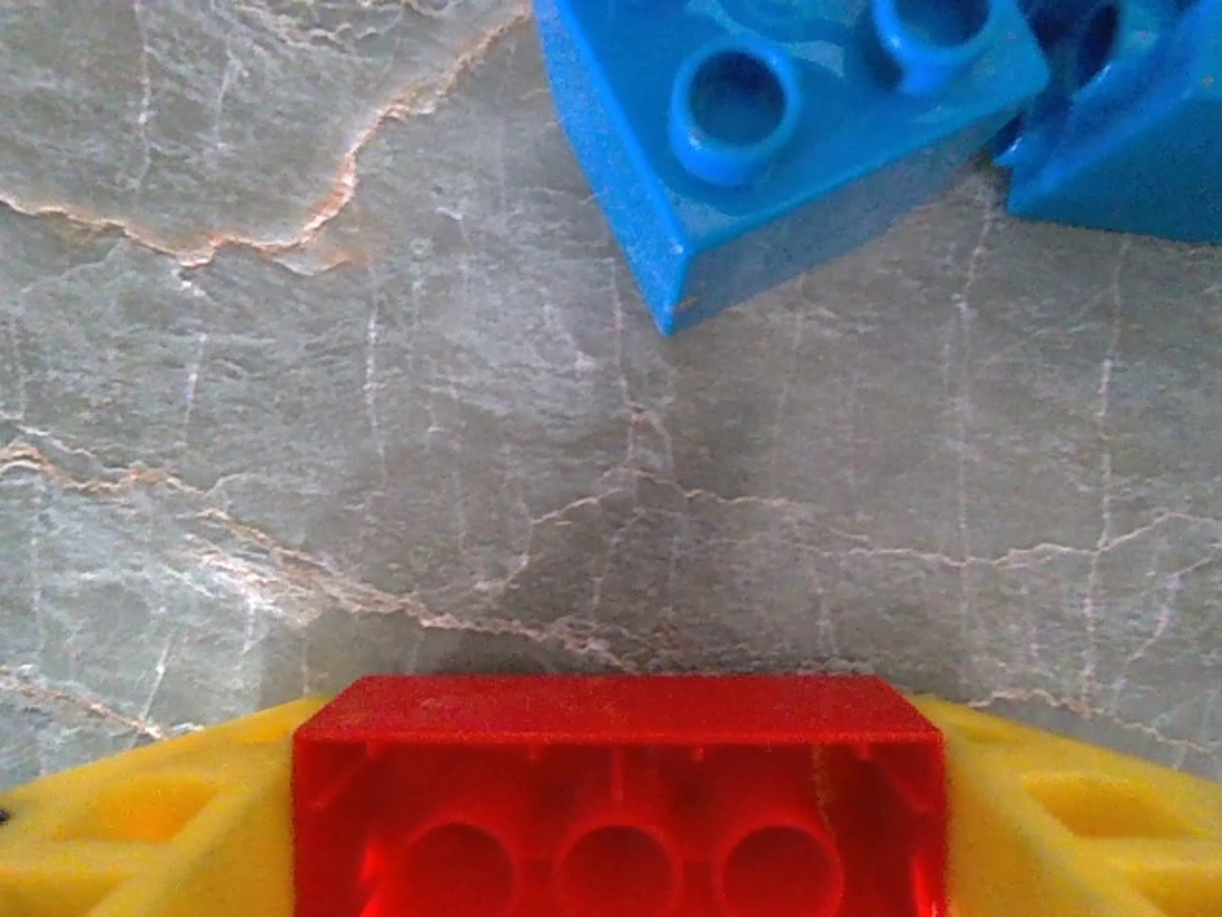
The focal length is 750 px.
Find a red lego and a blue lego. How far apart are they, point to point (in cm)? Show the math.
Red lego: at (464, 793), depth ≈ 7.3 cm
Blue lego: at (753, 138), depth ≈ 5.5 cm
Difference across the image ≈ 6.2 cm
Depth difference = 7.3 - 5.5 = 1.8 cm
Total distance = √(difference across the image² + depth difference²) = √(6.2² + 1.8²) = 6.5 cm
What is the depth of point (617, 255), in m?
0.094
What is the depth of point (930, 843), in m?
0.077
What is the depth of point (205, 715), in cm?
9.4
